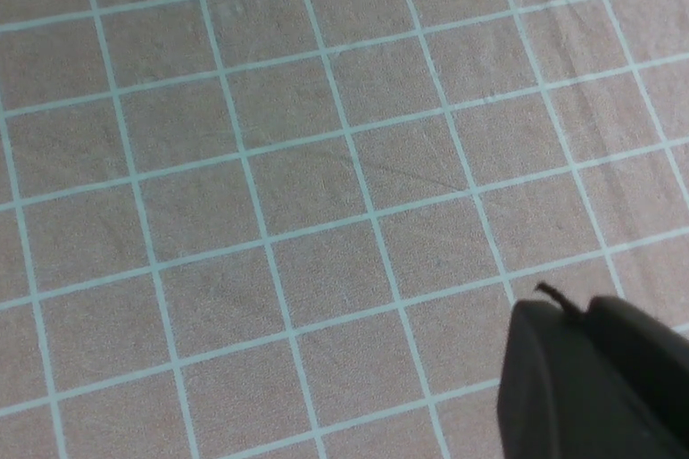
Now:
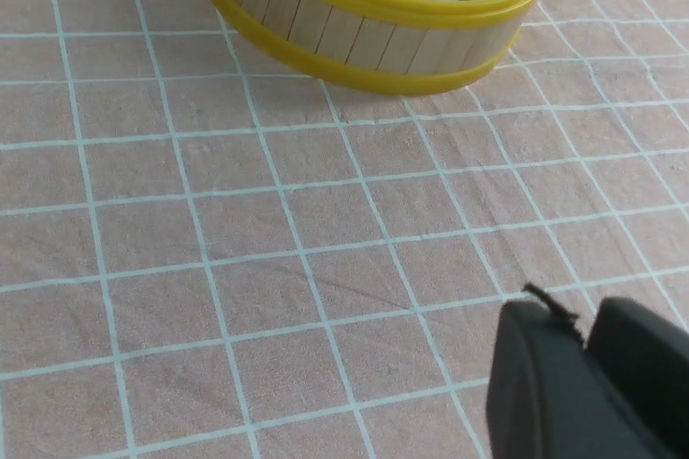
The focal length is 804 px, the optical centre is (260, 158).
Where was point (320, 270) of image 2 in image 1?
[368, 152]
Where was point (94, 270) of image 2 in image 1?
[123, 171]
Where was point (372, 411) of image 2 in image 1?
[418, 308]
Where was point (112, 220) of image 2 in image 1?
[138, 109]
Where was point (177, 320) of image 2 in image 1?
[213, 222]
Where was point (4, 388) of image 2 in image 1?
[44, 307]
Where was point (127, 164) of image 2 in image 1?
[152, 36]
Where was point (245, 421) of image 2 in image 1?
[287, 327]
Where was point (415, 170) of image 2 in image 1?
[484, 12]
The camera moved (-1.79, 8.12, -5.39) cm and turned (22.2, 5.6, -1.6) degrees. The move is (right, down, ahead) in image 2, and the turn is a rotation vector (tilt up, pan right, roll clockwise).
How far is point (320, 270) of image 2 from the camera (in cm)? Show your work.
Same point in image 1: (368, 152)
Lens distortion: small
Corrected for the turn = (368, 152) rotated by (-22.2, -5.6, 1.6) degrees = (289, 480)
Shift in y = 480 − 270 = 210 px
Pixels from centre = 480 − 158 = 322 px
Depth = (focal length × move down − pixels from centre × move ahead) / shift = (804 × 8.12 − 322 × (-5.39)) / 210 = (6528.48 − (-1735.58)) / 210 = 8264.06 / 210 = 39.4 cm
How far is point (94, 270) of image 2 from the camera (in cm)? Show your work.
Same point in image 1: (123, 171)
Lens distortion: small
Corrected for the turn = (123, 171) rotated by (-22.2, -5.6, 1.6) degrees = (19, 500)
Shift in y = 500 − 270 = 230 px
Pixels from centre = 500 − 158 = 342 px
Depth = (focal length × move down − pixels from centre × move ahead) / shift = (804 × 8.12 − 342 × (-5.39)) / 230 = (6528.48 − (-1843.38)) / 230 = 8371.86 / 230 = 36.4 cm
